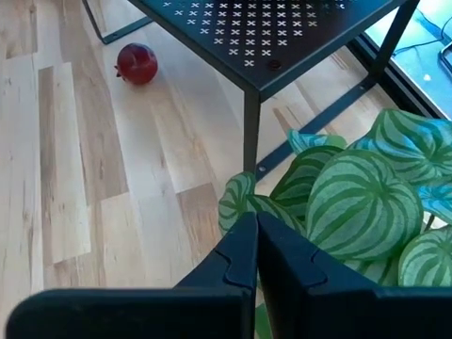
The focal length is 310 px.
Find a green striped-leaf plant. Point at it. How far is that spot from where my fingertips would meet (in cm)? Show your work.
Where the fingertips would meet: pixel (261, 221), depth: about 10.9 cm
Green striped-leaf plant: pixel (376, 203), depth: about 15.5 cm
Ahead = object depth - fingertip depth = 15.5 - 10.9 = 4.6 cm
Right of the fingertips: about 6.3 cm
Down from the fingertips: about -0.1 cm
Straight-line distance = sqrt(ahead^2 + right^2 + down^2) = sqrt(4.6^2 + 6.3^2 + (-0.1)^2) = 7.8 cm
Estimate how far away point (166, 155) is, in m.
0.34
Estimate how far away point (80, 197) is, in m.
0.31
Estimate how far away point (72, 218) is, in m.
0.30
